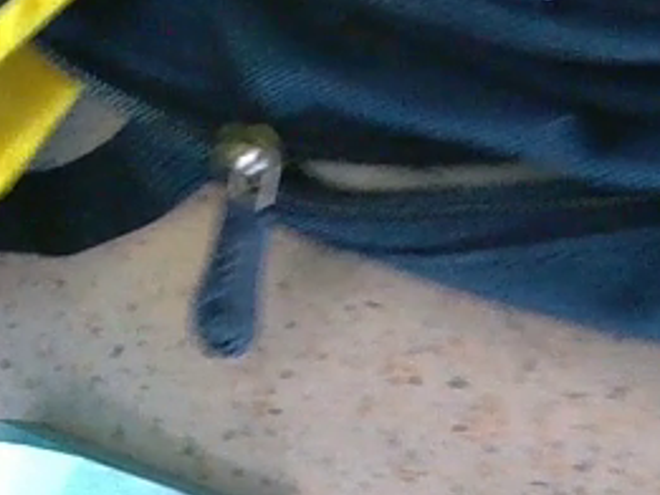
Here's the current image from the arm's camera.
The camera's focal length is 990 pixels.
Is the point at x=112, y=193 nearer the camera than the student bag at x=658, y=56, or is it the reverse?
The student bag at x=658, y=56
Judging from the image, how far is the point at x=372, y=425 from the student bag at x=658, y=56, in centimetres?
Approx. 9.1 centimetres
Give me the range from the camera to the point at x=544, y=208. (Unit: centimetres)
Approx. 16.7 centimetres
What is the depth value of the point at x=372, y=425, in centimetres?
Approx. 19.3 centimetres
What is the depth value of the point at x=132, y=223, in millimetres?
Approx. 229 millimetres
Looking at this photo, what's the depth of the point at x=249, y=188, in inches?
Approx. 6.8 inches
